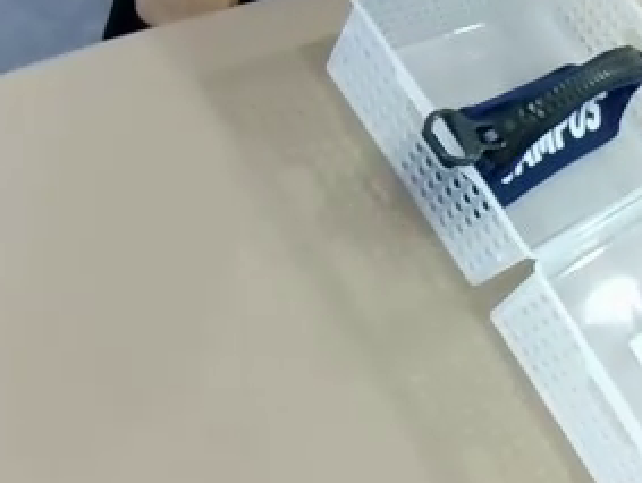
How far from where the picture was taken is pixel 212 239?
0.499m

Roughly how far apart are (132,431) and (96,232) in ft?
0.393

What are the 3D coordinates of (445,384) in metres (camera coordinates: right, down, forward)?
(0.079, 0.091, 0.516)

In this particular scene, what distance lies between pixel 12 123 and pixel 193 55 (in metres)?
0.136

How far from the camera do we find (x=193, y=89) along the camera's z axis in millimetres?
543

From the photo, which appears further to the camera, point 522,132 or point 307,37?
point 307,37

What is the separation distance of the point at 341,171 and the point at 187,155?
107mm

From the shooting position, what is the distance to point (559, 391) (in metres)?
0.518

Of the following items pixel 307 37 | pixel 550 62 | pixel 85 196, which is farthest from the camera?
pixel 550 62

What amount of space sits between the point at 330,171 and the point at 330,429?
0.178 metres

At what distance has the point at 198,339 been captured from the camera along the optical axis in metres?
0.466

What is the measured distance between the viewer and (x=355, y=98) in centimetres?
58.0

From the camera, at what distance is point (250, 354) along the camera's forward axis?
1.555 feet

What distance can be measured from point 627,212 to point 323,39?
0.258 metres

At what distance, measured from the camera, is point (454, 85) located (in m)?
0.634

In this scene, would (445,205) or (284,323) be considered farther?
(445,205)

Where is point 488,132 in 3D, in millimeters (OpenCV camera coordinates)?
(108, -72, 525)

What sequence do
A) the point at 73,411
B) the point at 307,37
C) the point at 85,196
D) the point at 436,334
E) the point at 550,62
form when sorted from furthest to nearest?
the point at 550,62, the point at 307,37, the point at 436,334, the point at 85,196, the point at 73,411

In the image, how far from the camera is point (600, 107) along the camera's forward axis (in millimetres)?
640

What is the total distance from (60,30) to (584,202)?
4.357 ft

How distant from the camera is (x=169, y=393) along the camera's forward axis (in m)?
0.445

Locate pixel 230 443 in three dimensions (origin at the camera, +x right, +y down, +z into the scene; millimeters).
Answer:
(-51, 111, 446)

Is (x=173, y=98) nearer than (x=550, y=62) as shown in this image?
Yes
